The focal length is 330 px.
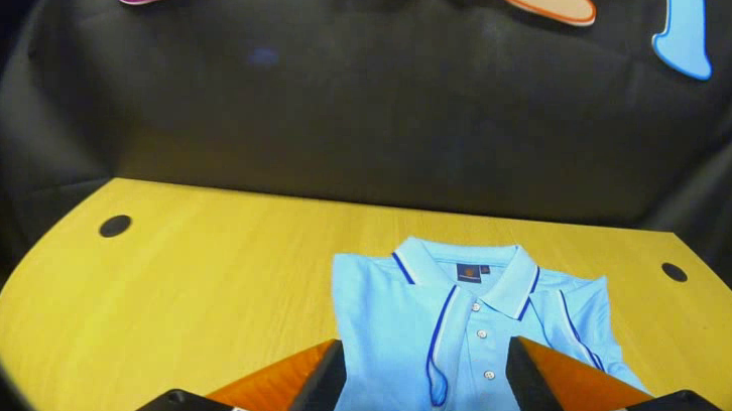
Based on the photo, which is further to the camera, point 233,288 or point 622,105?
point 622,105

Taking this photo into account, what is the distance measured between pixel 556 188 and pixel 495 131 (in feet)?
0.450

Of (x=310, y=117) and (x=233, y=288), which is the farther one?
(x=310, y=117)

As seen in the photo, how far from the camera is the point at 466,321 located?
243 millimetres

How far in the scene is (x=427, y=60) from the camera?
31.1cm

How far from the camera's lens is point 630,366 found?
0.601ft

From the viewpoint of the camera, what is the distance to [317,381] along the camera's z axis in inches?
4.20

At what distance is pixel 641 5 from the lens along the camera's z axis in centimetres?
22.1

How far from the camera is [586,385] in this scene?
79mm

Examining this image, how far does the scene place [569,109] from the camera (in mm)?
320

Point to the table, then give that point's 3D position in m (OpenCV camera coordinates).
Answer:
(190,300), at (-0.166, 0.094, 0.253)

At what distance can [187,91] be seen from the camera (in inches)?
13.47

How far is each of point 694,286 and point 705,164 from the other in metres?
0.266

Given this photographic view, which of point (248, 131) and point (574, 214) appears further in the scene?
point (574, 214)

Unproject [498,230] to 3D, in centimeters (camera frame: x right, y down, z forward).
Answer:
(17.0, 3.6, 39.0)

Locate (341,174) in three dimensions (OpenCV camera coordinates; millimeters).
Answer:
(-32, -44, 403)

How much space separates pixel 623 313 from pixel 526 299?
12.4cm

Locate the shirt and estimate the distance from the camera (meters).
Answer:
(432, 410), 0.167 meters

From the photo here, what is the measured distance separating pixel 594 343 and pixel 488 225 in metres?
0.224

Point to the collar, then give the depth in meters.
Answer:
[512,283], 0.286 meters
